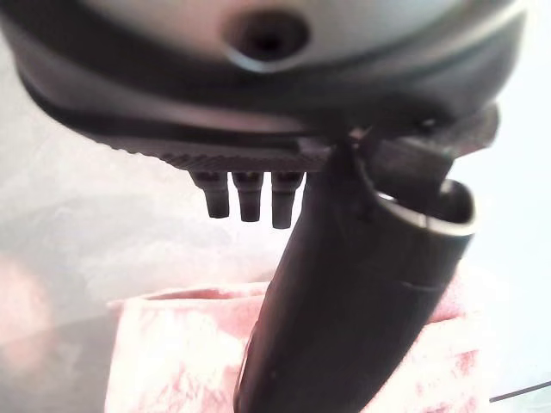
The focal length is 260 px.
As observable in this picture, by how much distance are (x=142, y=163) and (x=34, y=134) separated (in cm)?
10.8

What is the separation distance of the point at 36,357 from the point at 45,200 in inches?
7.06

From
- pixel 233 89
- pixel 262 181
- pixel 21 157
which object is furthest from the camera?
pixel 21 157

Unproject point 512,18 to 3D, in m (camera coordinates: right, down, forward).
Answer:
(0.038, -0.031, 0.040)

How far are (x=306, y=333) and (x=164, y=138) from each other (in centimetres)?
5.9

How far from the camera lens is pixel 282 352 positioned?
0.239 feet

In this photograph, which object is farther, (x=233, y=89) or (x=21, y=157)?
(x=21, y=157)

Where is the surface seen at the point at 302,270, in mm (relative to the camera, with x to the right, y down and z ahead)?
(6, 13, 61)

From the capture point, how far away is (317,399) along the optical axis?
7.4cm

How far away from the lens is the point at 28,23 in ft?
0.151

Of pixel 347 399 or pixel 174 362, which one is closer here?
pixel 347 399

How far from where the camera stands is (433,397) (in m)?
0.234

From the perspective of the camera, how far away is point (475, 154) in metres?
0.294

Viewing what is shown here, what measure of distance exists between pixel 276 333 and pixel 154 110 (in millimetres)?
64

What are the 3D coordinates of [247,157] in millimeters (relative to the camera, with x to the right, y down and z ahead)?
(-7, -15, 67)

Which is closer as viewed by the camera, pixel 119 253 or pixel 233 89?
pixel 233 89

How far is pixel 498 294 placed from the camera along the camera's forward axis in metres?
0.315

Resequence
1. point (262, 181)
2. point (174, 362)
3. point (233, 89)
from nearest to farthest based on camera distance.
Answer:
point (233, 89), point (262, 181), point (174, 362)

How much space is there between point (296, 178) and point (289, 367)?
72mm

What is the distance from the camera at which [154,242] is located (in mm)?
281

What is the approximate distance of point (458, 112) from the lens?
0.162 ft

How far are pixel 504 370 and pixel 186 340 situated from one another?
391 mm

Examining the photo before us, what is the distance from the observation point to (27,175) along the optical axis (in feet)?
0.868
